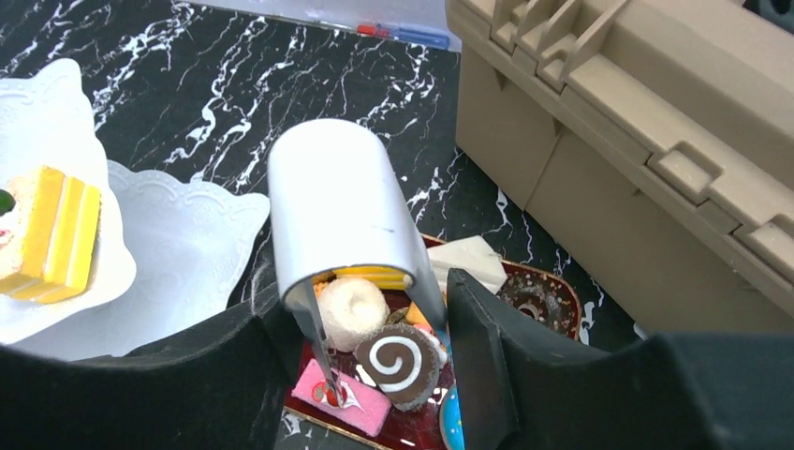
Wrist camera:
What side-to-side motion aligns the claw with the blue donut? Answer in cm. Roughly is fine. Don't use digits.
Right by four centimetres.
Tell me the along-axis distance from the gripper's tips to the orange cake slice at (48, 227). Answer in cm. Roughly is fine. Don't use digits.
Five centimetres.
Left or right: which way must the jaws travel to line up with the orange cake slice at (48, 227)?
Left.
